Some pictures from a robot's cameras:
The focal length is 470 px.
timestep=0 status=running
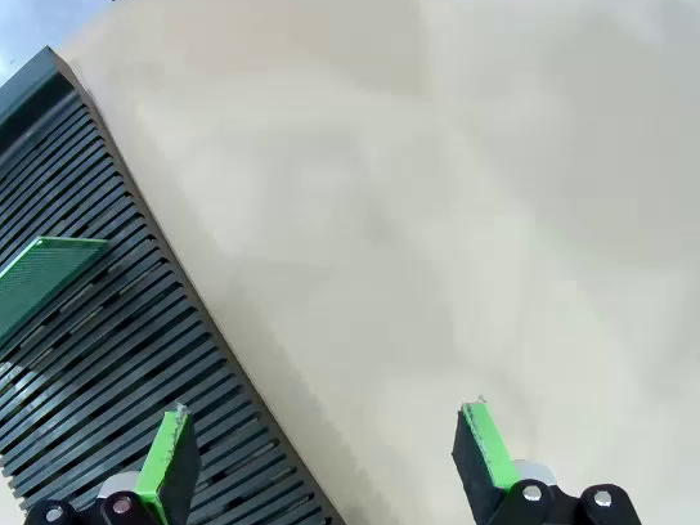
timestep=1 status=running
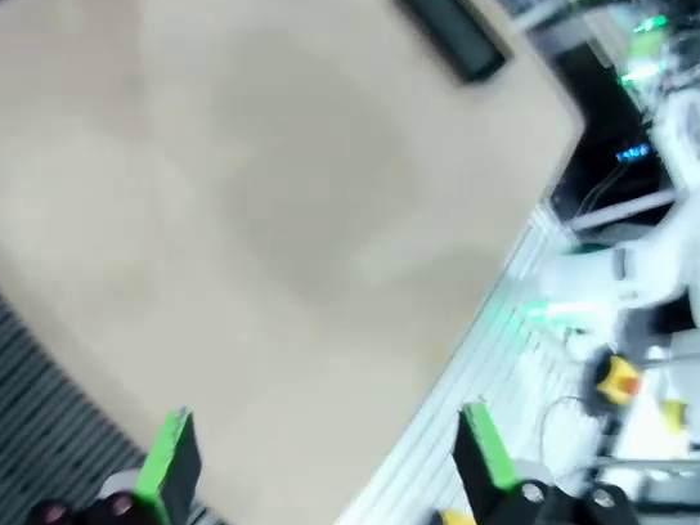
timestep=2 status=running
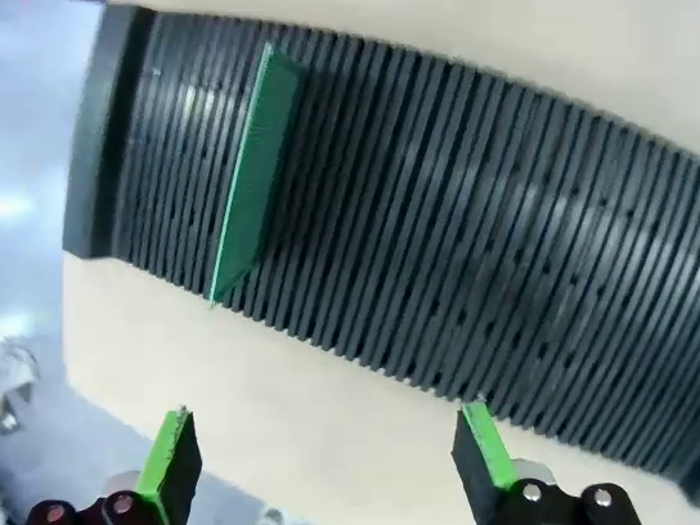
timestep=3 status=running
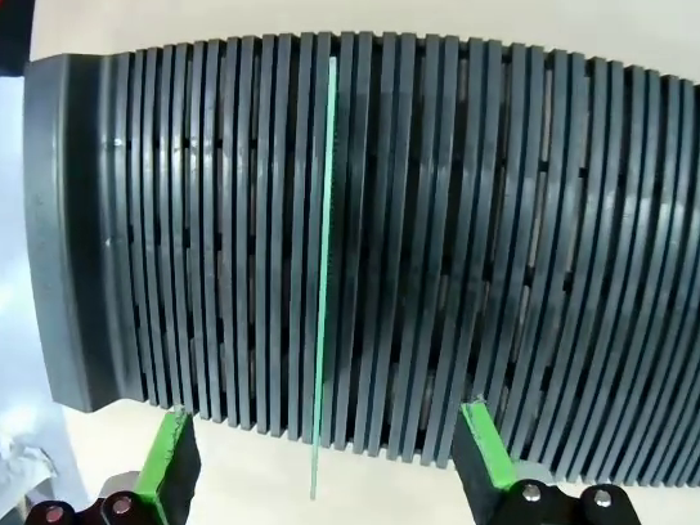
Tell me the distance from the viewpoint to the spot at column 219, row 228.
~7.5 inches

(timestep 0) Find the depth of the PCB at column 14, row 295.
~7.8 inches

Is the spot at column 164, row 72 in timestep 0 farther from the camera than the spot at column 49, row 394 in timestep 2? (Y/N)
N

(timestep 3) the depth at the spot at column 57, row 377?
~8.0 inches

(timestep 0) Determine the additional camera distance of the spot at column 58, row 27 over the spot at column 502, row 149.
~40.2 inches

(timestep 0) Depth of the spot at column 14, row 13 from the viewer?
~52.2 inches

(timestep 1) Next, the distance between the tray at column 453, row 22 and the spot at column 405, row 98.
~7.6 inches

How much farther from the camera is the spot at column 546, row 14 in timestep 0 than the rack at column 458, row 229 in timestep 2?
1.6 inches

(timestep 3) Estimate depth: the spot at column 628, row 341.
~6.5 inches

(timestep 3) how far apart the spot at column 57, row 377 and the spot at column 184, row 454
~5.3 inches

